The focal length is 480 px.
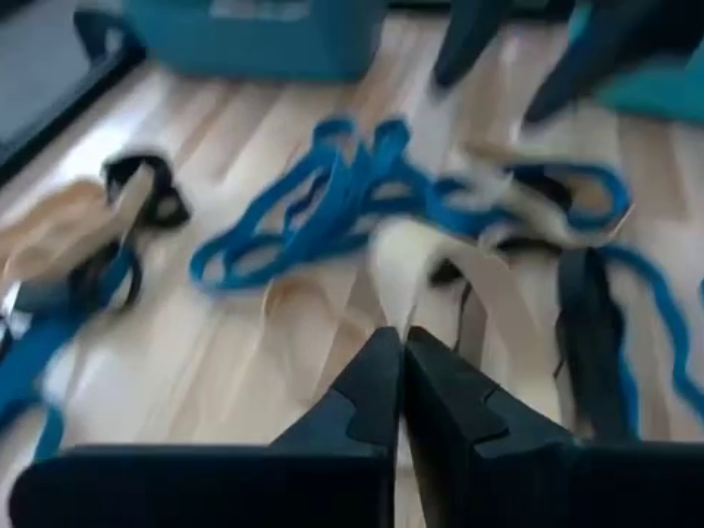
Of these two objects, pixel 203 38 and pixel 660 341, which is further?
pixel 203 38

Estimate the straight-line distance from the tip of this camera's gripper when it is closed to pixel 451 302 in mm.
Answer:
198

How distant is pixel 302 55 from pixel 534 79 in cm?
22.7

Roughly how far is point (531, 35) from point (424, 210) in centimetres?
31.6

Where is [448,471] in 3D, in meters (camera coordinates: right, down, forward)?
(0.014, 0.030, 0.068)

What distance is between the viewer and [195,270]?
316 mm

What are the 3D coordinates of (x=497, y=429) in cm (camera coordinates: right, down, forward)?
(1.9, 2.1, 6.1)

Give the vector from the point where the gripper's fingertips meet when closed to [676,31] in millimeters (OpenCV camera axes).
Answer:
(100, -100, 52)

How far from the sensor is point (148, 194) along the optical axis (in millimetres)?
351

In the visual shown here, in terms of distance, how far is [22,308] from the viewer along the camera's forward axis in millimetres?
294

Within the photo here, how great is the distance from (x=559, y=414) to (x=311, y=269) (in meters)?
0.175

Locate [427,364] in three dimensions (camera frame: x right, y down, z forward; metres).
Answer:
(0.013, 0.018, 0.083)

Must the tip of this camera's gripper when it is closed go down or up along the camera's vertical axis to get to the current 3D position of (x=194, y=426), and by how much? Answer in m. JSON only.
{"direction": "down", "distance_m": 0.069}

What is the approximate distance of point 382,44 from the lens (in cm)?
52.8

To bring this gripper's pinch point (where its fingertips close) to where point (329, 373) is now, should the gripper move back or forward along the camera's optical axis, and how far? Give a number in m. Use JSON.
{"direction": "forward", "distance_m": 0.166}

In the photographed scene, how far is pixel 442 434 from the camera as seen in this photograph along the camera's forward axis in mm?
71

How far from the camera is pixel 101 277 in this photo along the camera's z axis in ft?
1.030

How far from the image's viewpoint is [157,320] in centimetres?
30.7

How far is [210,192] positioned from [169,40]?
0.647 feet

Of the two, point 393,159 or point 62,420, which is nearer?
point 62,420

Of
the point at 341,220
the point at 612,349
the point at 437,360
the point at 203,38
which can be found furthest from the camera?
the point at 203,38

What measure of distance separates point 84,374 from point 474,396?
283 millimetres

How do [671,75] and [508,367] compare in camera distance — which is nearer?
[508,367]

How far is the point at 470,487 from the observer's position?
60mm

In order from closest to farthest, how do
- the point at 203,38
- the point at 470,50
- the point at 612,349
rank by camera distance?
1. the point at 470,50
2. the point at 612,349
3. the point at 203,38

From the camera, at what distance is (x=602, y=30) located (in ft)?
0.477

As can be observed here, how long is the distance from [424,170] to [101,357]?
268 mm
